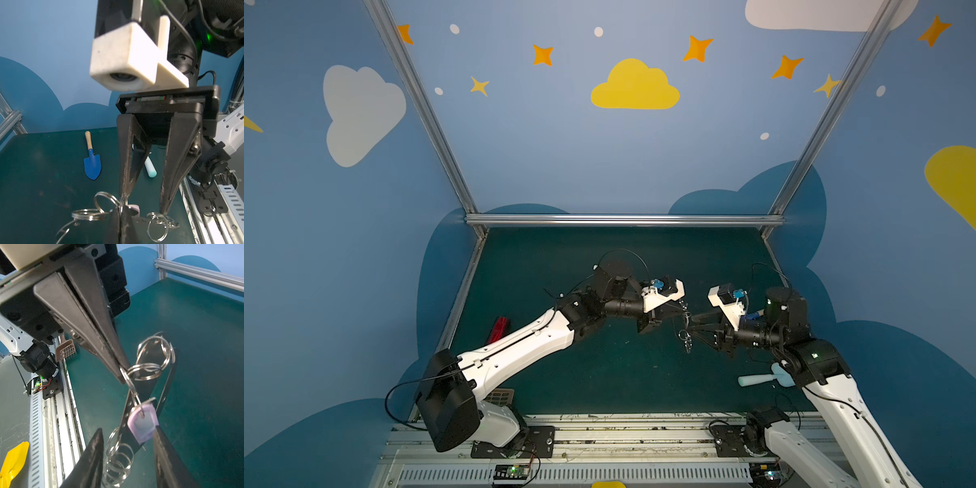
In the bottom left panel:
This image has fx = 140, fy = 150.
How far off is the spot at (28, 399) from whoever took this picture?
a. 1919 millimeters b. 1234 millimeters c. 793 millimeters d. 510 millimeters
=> d.
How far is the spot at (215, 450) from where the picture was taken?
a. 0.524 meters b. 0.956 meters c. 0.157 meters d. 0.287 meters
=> d.
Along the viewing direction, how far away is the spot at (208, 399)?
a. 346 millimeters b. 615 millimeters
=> a.
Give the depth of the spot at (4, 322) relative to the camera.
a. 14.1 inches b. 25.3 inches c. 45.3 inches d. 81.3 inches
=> a.
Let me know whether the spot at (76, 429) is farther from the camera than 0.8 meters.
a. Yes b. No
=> b.
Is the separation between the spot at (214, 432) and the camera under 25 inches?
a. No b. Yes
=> b.
